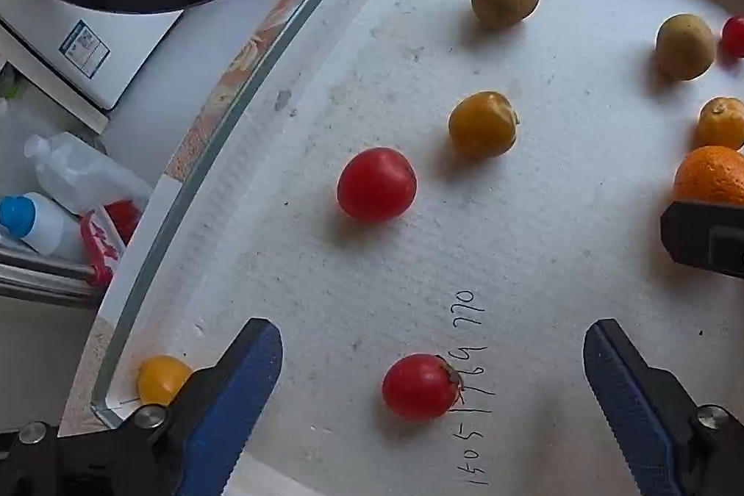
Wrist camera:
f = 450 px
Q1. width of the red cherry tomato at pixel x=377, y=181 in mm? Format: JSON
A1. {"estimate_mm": 24}

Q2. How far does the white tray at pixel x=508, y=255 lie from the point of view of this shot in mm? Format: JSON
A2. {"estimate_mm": 144}

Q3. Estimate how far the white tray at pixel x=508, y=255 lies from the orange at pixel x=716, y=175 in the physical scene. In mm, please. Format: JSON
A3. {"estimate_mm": 74}

